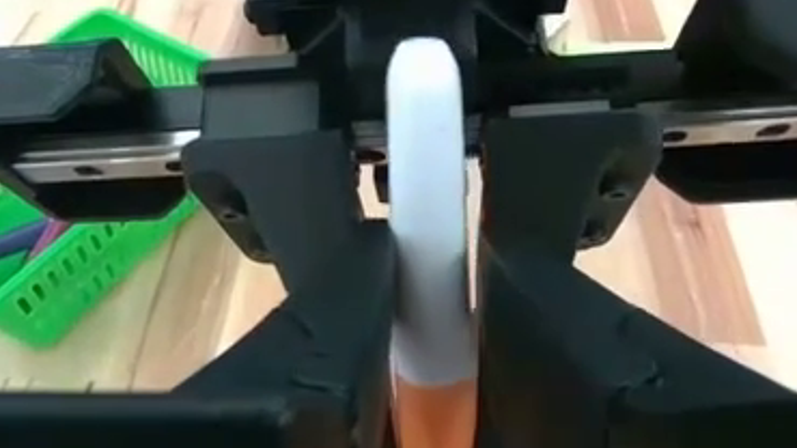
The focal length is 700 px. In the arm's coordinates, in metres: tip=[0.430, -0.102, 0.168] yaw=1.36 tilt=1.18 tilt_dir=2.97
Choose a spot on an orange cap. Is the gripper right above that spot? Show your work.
Orange cap: pixel (436, 446)
Spot straight below the gripper: (439, 255)
Gap right in the image ≈ -0.002 m
Gap up in the image ≈ -0.024 m
Image right, in the arm's axes = (cos(yaw), sin(yaw)) = (cos(1.36), sin(1.36)) = (0.209, 0.978)
Image up, in the arm's axes = (-sin(yaw), cos(yaw)) = (-0.978, 0.209)
Move = gap right * image right + gap up * image up = -0.002 * (0.209, 0.978) + (-0.024) * (-0.978, 0.209) = (0.023, -0.007) m
New position = tip + move = (0.430, -0.102) + (0.023, -0.007) = (0.453, -0.109) m
Distance to move = sqrt(0.023^2 + (-0.007)^2) = 0.024 m
Lined up (within 0.02 m)? 0.024 >= 0.02, so no
